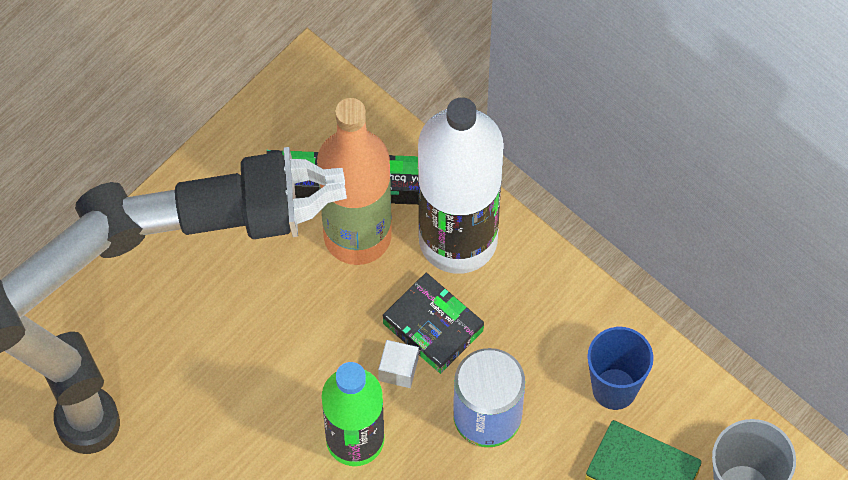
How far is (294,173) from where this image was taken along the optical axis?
2.644 metres

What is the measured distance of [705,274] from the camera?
144.61 inches

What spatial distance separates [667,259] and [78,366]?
1.276m

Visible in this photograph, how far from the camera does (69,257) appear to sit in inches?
100.89

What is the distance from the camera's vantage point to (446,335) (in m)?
2.859

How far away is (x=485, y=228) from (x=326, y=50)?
33.8cm

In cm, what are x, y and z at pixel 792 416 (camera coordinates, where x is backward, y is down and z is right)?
(-373.4, 24.9, 52.0)

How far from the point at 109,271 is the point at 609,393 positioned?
1.879 feet

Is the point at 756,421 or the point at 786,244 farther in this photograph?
the point at 786,244

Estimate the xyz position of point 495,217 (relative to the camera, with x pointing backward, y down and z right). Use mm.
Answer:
(-2839, -24, 77)

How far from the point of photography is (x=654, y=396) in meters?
2.861

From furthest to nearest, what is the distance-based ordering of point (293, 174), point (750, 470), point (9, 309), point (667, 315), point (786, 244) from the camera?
point (667, 315), point (786, 244), point (750, 470), point (293, 174), point (9, 309)

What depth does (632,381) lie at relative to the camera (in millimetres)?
2864

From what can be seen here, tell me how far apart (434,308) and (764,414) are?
37.4 centimetres

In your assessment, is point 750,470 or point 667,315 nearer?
point 750,470

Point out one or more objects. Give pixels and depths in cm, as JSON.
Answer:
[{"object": "bottle", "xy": [353, 415], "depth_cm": 270.2}]

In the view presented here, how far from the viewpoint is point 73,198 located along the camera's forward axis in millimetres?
3873

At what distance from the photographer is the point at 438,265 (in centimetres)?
291.4
